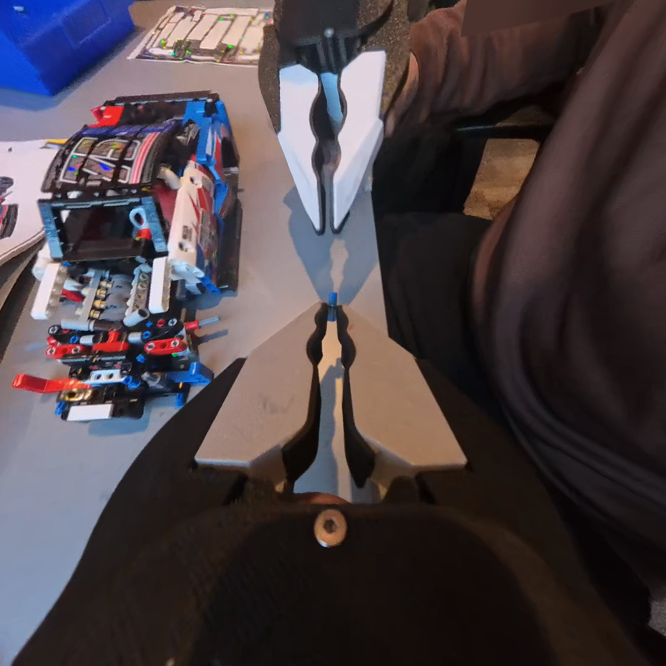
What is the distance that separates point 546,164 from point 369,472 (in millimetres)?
259

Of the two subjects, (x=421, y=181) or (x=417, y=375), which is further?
(x=421, y=181)

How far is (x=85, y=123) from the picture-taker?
12.76 inches

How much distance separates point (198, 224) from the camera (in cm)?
20.6

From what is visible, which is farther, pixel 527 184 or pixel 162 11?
pixel 162 11

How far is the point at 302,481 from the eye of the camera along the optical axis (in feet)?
0.570

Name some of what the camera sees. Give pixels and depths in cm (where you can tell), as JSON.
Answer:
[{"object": "grey table", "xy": [108, 486]}, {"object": "printed sheet", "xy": [209, 36], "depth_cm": 39.6}, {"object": "partly built Lego car", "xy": [144, 223], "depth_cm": 19.1}, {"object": "small blue pin", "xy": [332, 302]}, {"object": "blue bin", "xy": [54, 43], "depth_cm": 32.1}]

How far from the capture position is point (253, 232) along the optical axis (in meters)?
0.255

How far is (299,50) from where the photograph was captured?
0.563 feet

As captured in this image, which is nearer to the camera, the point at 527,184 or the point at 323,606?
the point at 323,606

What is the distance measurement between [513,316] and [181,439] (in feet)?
0.813

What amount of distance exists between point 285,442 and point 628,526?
30.5cm

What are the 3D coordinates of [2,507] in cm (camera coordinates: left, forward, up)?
(20.2, 17.0, -10.6)

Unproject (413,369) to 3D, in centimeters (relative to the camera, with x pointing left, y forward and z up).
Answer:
(-2.6, 9.0, -1.2)

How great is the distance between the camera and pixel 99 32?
1.179 ft

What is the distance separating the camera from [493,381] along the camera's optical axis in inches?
10.22

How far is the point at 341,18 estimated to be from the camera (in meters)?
0.161

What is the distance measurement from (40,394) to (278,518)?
246 millimetres
